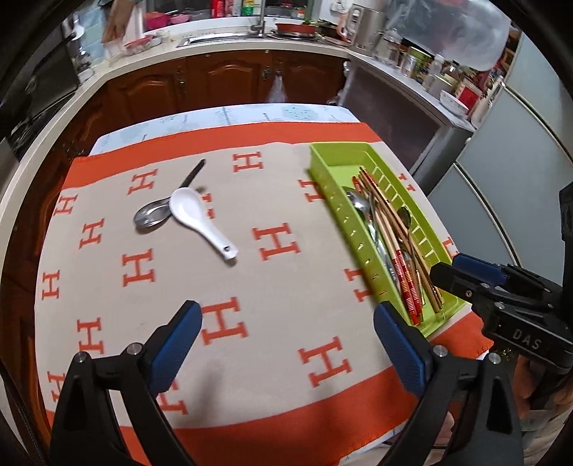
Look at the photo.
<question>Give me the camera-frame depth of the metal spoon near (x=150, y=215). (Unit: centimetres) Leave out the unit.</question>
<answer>24.5</answer>
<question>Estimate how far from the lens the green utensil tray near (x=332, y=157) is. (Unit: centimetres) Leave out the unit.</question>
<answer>33.5</answer>
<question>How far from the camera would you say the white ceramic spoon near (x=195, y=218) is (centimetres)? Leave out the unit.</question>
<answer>25.5</answer>
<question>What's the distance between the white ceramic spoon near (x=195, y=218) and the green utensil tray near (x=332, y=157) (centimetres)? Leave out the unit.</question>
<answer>23.2</answer>
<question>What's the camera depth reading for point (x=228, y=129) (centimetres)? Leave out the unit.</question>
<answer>37.2</answer>
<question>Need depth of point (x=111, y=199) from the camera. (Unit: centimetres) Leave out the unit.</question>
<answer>26.1</answer>
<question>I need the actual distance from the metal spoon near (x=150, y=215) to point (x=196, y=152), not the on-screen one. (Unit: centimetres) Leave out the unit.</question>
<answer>14.7</answer>
